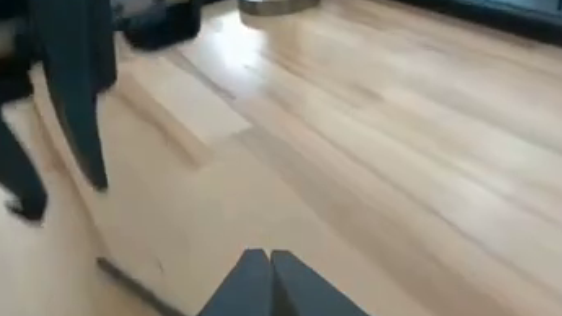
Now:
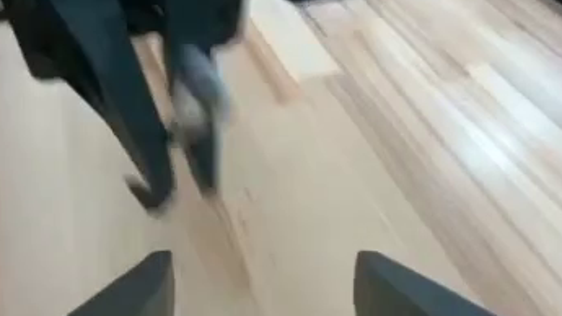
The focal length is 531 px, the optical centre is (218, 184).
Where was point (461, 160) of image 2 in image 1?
[386, 176]
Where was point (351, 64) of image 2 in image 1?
[261, 117]
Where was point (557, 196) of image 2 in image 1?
[494, 186]
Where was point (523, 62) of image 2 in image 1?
[433, 75]
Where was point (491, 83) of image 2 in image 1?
[404, 100]
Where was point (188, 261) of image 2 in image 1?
out of view
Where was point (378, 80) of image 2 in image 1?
[290, 124]
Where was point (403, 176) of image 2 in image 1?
[326, 206]
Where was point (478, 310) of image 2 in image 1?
on the gripper
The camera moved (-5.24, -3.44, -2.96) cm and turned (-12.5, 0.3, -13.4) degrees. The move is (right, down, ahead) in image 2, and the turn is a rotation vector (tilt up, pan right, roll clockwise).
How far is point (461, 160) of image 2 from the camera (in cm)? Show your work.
Match in image 1: (386, 176)
Lens distortion: small
Corrected for the turn = (386, 176) rotated by (12.5, -0.3, 13.4) degrees = (397, 99)
Shift in x = 397 - 461 = -64 px
Pixels from centre = 397 - 218 = 179 px
Depth = (focal length * move right - pixels from centre * move ahead) / shift = (531 * (-5.24) - 179 * (-2.96)) / (-64) = (-2782.44 - (-529.84)) / (-64) = -2252.6 / (-64) = 35.2 cm
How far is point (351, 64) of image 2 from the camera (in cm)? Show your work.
Match in image 1: (261, 117)
Lens distortion: small
Corrected for the turn = (261, 117) rotated by (12.5, -0.3, 13.4) degrees = (289, 8)
Shift in x = 289 - 351 = -62 px
Pixels from centre = 289 - 218 = 71 px
Depth = (focal length * move right - pixels from centre * move ahead) / shift = (531 * (-5.24) - 71 * (-2.96)) / (-62) = (-2782.44 - (-210.16)) / (-62) = -2572.28 / (-62) = 41.5 cm
